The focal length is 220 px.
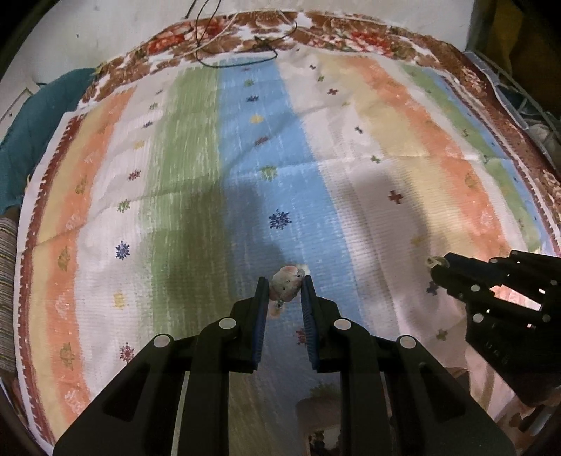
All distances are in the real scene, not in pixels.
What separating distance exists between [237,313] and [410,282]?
0.607 ft

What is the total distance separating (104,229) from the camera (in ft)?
0.672

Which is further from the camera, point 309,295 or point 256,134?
point 256,134

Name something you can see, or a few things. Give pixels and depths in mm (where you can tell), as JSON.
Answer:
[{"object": "striped cloth", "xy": [182, 182], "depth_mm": 237}, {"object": "black cable", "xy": [238, 63]}, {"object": "pastel bead bracelet", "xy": [286, 285]}, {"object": "ring", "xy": [430, 261]}]

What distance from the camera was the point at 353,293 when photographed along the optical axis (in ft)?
0.624

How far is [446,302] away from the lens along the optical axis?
0.180 m

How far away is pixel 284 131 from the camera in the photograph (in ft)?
0.888

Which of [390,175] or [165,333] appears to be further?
[390,175]

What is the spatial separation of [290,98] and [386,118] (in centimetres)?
16.5

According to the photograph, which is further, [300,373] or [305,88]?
[305,88]

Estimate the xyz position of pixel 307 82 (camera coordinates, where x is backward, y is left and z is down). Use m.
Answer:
(-0.334, -0.044, -0.280)

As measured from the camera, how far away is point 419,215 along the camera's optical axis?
223mm

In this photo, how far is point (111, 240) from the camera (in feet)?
0.656

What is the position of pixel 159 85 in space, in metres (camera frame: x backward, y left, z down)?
(-0.343, 0.281, -0.328)

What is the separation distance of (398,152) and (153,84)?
1.739ft

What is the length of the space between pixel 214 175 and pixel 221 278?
122 millimetres

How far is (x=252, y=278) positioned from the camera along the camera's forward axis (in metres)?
0.195

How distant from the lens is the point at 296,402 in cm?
14.7
